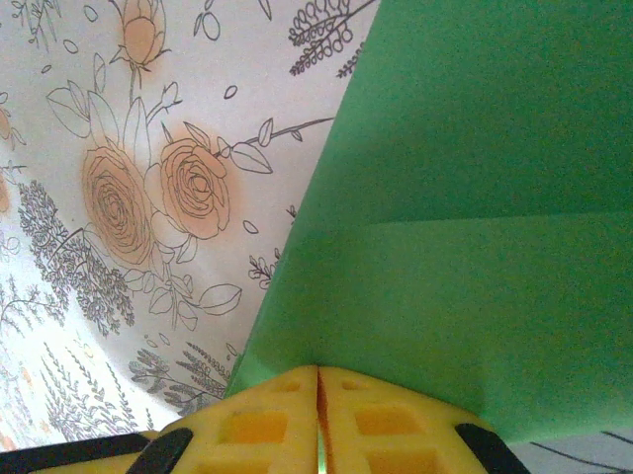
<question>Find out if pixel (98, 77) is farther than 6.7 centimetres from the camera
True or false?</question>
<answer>True</answer>
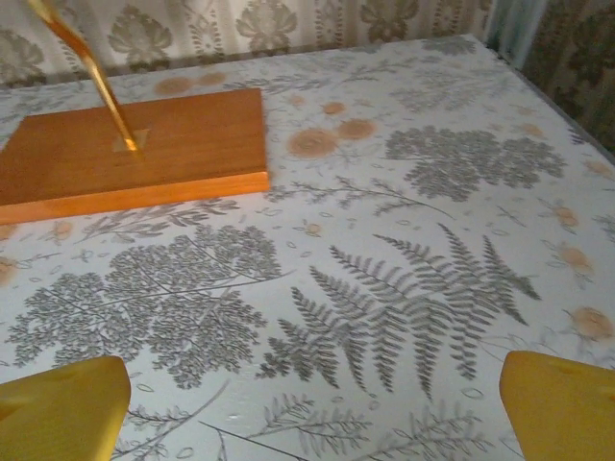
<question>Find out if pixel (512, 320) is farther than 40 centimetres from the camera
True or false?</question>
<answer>False</answer>
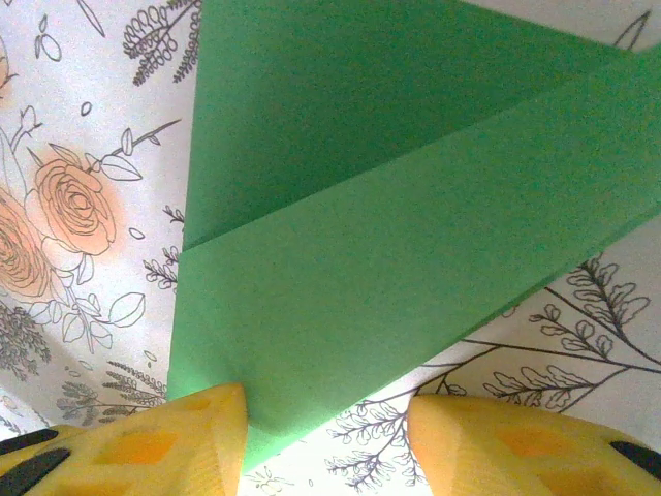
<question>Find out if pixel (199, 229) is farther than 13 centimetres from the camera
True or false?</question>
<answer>False</answer>
